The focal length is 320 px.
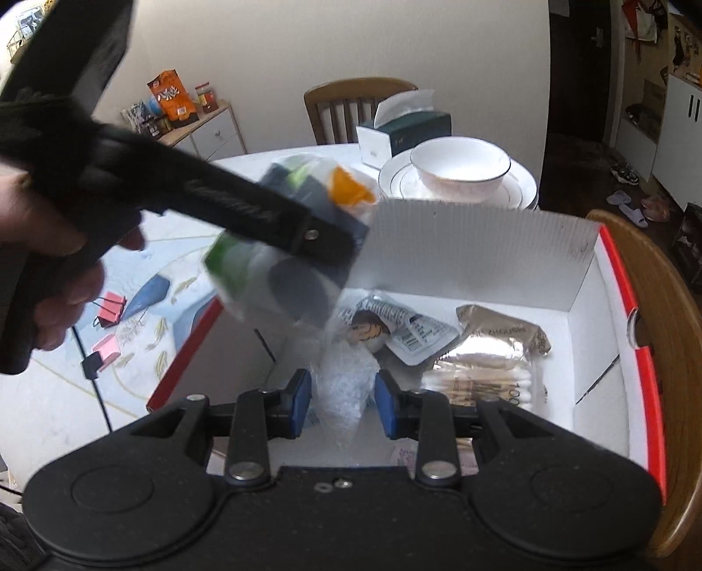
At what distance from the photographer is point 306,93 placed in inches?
42.08

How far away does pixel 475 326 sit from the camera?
0.237 metres

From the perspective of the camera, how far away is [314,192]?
0.160 m

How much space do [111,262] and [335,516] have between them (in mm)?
648

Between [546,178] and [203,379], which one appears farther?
[546,178]

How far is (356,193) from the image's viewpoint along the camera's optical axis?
17.5cm

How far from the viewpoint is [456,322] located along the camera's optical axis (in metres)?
0.291

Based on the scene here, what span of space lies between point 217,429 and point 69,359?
0.460 meters

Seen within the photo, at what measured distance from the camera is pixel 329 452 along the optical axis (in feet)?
0.760

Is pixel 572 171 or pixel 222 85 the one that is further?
pixel 572 171

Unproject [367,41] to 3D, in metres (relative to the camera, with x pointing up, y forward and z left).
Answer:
(0.927, 0.898, -0.083)

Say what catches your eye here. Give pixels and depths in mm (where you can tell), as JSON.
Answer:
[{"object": "shiny brown packet", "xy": [500, 330], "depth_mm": 225}, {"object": "crinkled clear plastic bag", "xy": [344, 381]}, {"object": "cotton swab pack", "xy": [487, 381], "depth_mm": 180}, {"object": "wooden chair", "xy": [675, 352]}, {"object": "printed sachet", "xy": [408, 336], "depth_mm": 259}]

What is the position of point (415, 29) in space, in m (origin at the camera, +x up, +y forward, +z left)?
(0.940, 0.824, -0.247)

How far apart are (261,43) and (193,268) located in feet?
3.595

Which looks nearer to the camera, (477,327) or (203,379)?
(203,379)

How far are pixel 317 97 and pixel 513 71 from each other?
0.746 m

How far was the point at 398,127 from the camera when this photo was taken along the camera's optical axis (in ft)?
1.467

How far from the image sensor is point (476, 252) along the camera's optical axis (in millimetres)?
261
